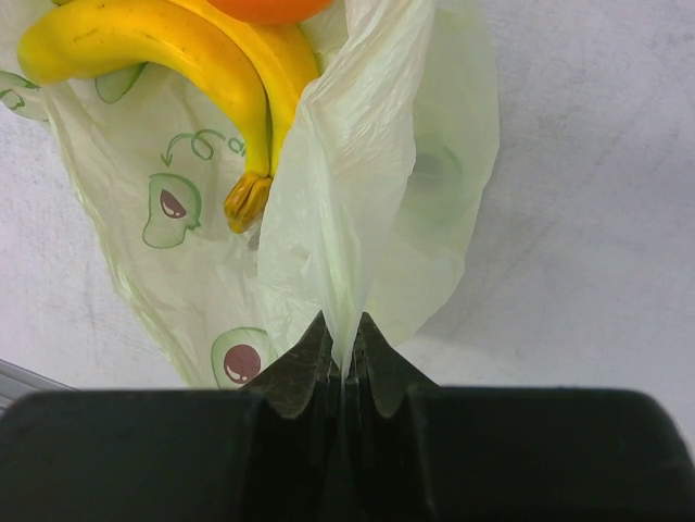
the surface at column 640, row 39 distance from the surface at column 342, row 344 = 20 centimetres.
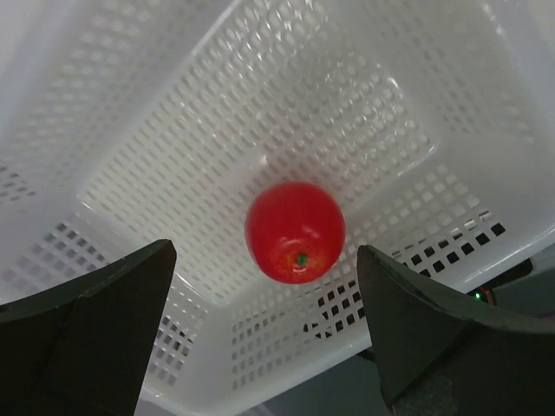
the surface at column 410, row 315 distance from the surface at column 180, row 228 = 26 centimetres.
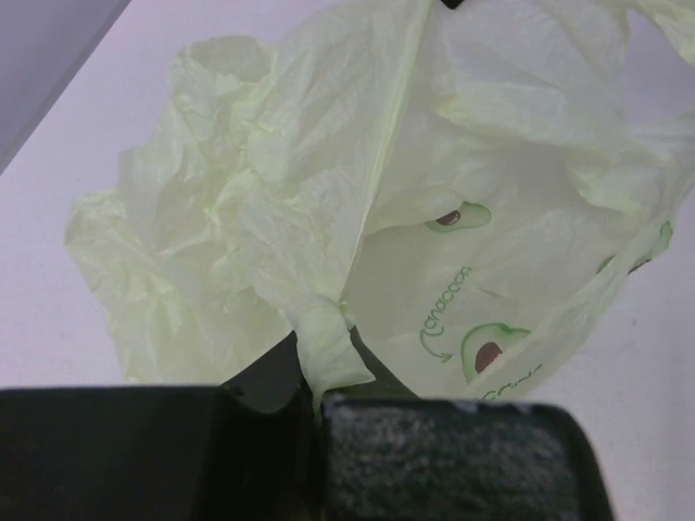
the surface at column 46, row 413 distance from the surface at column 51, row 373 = 42 centimetres.
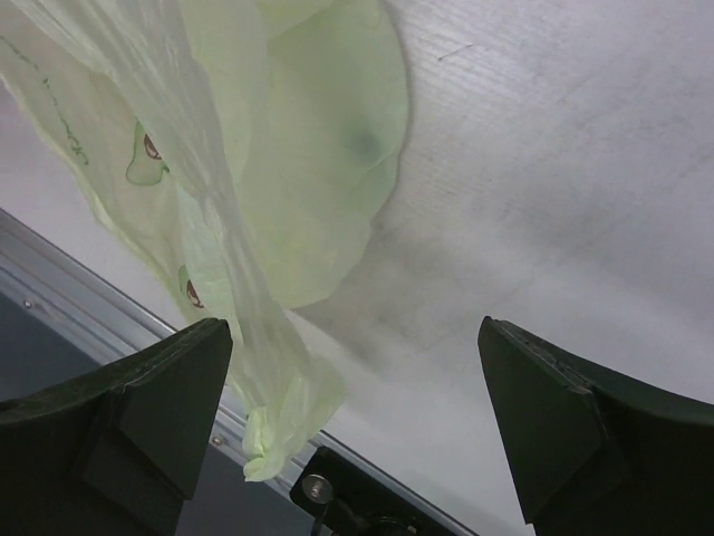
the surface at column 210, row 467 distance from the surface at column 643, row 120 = 45 centimetres.
